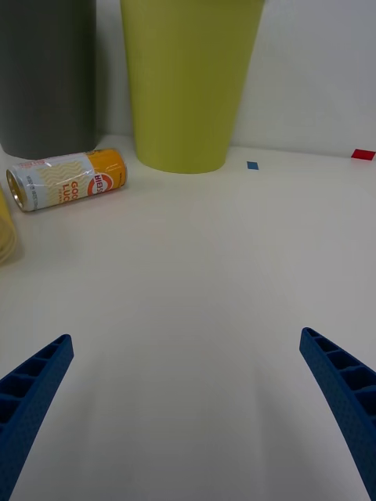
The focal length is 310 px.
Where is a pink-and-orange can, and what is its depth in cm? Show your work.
Position in the image: (69, 181)
Endpoints: (62, 157), (72, 200)
Size in the image = √((72 − 62)² + (200 − 157)²) = 44 px
Real size ≈ 5.3 cm
Depth = focal length × real size ÷ size in the image = 310 × 5.3 ÷ 44 = 37.3 cm
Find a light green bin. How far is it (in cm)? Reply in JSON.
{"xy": [189, 78], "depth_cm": 40.2}
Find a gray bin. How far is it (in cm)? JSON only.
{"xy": [47, 75], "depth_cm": 41.8}
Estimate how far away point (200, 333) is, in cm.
23.4
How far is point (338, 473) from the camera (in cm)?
16.4
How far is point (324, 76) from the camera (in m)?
0.55
